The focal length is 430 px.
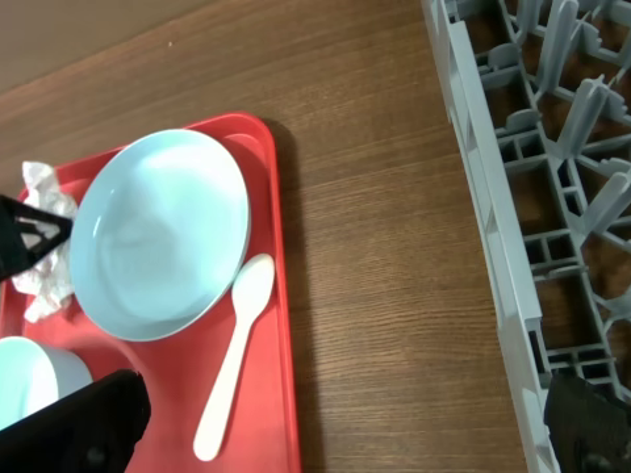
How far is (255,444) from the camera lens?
309 mm

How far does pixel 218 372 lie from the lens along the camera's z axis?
0.333m

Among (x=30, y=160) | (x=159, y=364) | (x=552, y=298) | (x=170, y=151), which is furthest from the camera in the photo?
(x=30, y=160)

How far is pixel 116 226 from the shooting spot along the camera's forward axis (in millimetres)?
410

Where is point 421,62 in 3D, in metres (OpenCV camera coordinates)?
(0.086, -0.140, 0.337)

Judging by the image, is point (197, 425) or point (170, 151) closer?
point (197, 425)

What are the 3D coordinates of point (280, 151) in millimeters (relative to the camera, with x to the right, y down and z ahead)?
(-29, -72, 366)

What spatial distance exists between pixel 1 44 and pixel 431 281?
1.661 feet

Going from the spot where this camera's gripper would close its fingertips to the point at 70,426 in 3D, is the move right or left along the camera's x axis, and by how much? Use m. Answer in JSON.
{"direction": "left", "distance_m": 0.047}

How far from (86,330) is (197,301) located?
0.121 m

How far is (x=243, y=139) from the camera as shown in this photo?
0.379 metres

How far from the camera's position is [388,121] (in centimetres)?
33.5

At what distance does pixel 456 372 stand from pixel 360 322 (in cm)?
7.3

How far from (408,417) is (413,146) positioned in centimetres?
19.4

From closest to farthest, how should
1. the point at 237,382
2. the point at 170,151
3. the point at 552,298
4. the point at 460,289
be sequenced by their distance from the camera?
the point at 552,298
the point at 460,289
the point at 237,382
the point at 170,151

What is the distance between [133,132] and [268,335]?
0.846 feet

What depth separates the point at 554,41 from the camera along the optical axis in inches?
9.24

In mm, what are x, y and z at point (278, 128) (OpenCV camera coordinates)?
(-32, -94, 373)

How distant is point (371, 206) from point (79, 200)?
0.991 feet

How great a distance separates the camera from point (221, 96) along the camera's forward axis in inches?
16.00

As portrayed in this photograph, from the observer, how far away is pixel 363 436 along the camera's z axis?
0.285 m

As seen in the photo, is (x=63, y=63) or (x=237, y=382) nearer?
(x=237, y=382)

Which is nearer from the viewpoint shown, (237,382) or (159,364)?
(237,382)

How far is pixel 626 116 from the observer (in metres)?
0.254

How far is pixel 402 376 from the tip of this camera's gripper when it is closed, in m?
0.206

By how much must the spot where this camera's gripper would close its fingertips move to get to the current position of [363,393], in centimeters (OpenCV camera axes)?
(2.7, 7.4, 19.7)

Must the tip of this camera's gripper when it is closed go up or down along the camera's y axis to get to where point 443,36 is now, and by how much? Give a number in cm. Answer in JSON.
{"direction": "up", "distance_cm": 15.4}
